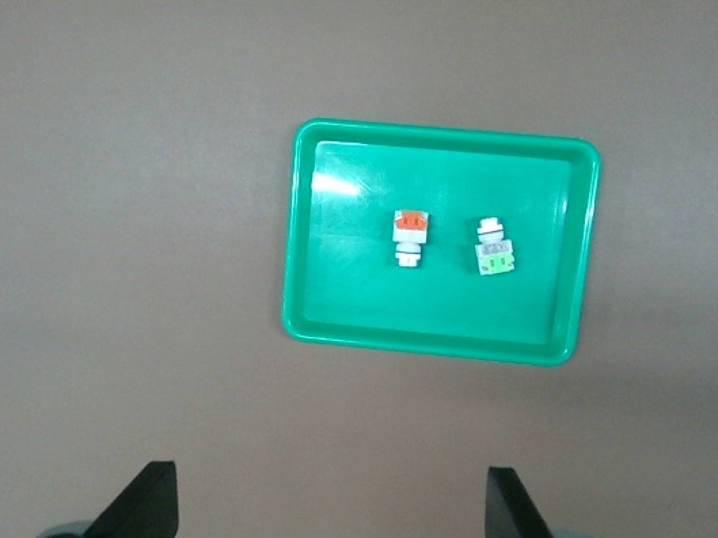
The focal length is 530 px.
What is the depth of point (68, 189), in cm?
63.0
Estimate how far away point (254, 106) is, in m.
0.604
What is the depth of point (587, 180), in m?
0.574
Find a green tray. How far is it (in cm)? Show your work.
Pixel: (359, 170)
Endpoints: (287, 229), (588, 254)
Apparent size = √((588 - 287)² + (254 - 229)²) = 302 px
Real size ≈ 34.0 cm
Depth = focal length · real size / apparent size = 530 · 34.0 / 302 = 59.7 cm
